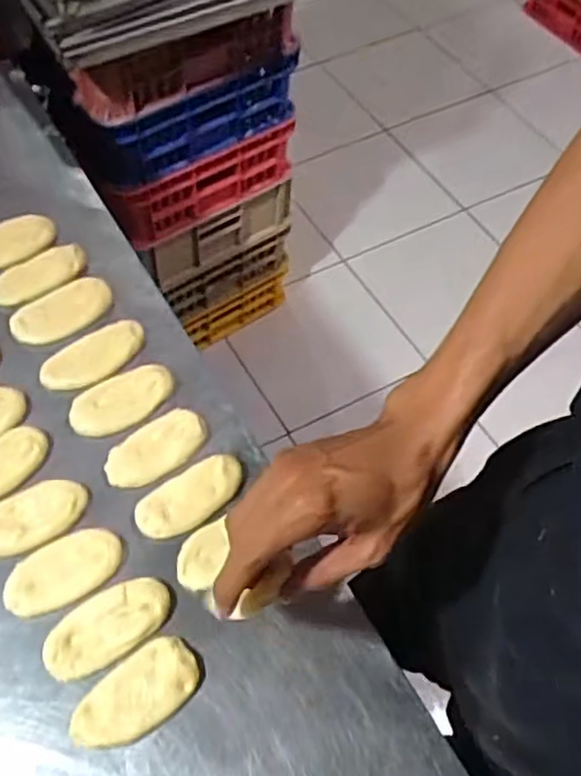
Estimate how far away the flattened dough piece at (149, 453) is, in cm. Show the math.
Edges: (106, 478), (205, 422)
Actual size ≈ 10.4 cm
Size in pixels = √((205 − 106)² + (478 − 422)²) = 114 px
Focal length ≈ 690 px
Depth = focal length × actual size / size in pixels = 690 × 10.4 / 114 = 62.9 cm
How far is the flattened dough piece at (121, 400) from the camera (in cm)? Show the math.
Edges: (71, 428), (173, 377)
Actual size ≈ 11.0 cm
Size in pixels = √((173 − 71)² + (428 − 377)²) = 114 px
Depth = focal length × actual size / size in pixels = 690 × 11.0 / 114 = 66.6 cm
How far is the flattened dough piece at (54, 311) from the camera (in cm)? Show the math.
Edges: (13, 337), (110, 287)
Actual size ≈ 11.3 cm
Size in pixels = √((110 − 13)² + (337 − 287)²) = 109 px
Depth = focal length × actual size / size in pixels = 690 × 11.3 / 109 = 71.5 cm
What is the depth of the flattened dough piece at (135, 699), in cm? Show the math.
Edges: (76, 745), (188, 646)
Actual size ≈ 11.5 cm
Size in pixels = √((188 − 76)² + (745 − 646)²) = 149 px
Depth = focal length × actual size / size in pixels = 690 × 11.5 / 149 = 53.3 cm
